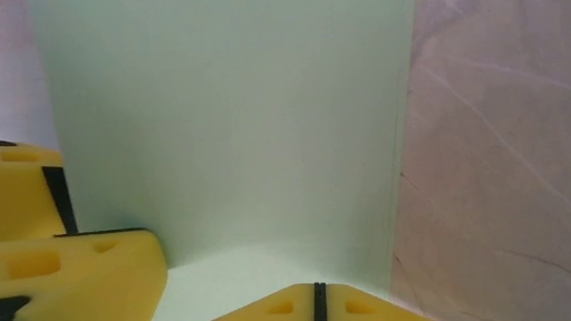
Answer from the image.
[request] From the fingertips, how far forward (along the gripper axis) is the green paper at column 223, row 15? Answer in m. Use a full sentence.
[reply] Ignoring sideways offset, the green paper at column 223, row 15 is ahead of the fingertips along the tool axis by 0.028 metres.
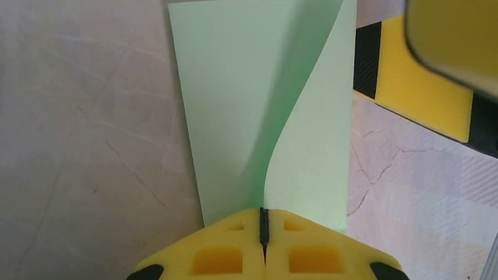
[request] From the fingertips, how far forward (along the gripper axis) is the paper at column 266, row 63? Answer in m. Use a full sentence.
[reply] Ignoring sideways offset, the paper at column 266, row 63 is ahead of the fingertips along the tool axis by 0.023 metres.
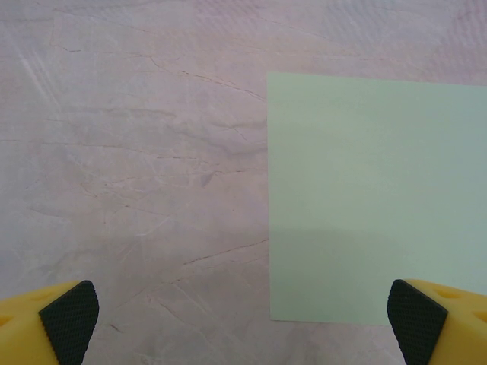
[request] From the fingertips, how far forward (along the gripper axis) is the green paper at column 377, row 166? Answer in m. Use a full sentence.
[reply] Ignoring sideways offset, the green paper at column 377, row 166 is ahead of the fingertips along the tool axis by 0.107 metres.
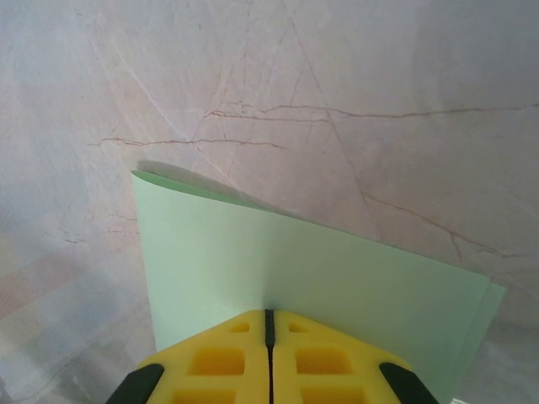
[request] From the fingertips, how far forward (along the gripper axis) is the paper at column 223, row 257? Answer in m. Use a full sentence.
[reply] Ignoring sideways offset, the paper at column 223, row 257 is ahead of the fingertips along the tool axis by 0.007 metres.
